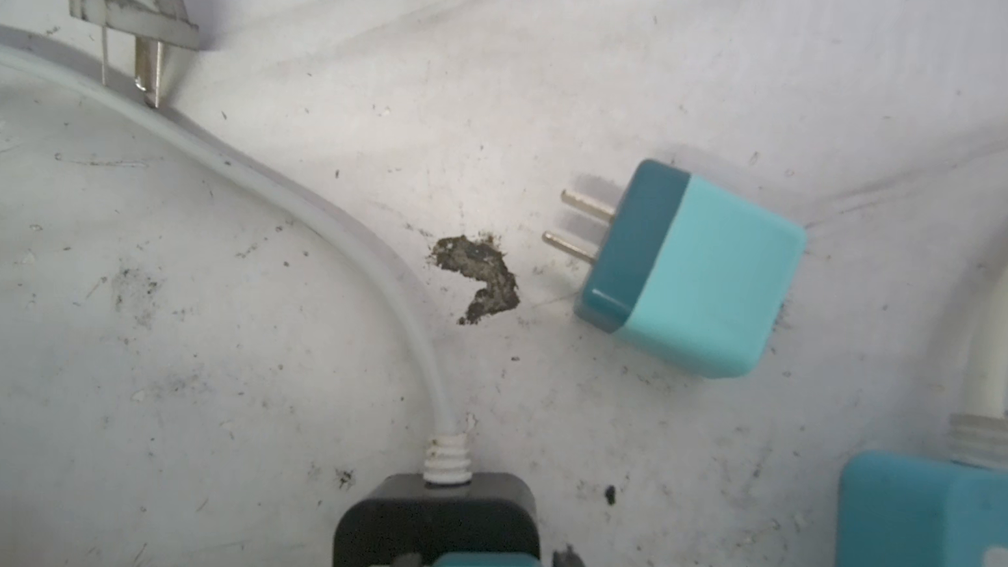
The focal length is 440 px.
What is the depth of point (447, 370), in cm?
13.8
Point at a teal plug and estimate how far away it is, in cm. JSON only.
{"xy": [695, 259], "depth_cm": 10.8}
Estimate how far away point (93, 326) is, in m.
0.15
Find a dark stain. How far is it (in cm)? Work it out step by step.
Position in the image: (466, 256)
Edge pixels: (460, 236), (492, 313)
Size in pixels = √((492 − 460)² + (313 − 236)²) = 83 px
True size ≈ 2.6 cm
Depth = focal length × true size ÷ size in pixels = 440 × 2.6 ÷ 83 = 13.8 cm
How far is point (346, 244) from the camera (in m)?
0.14
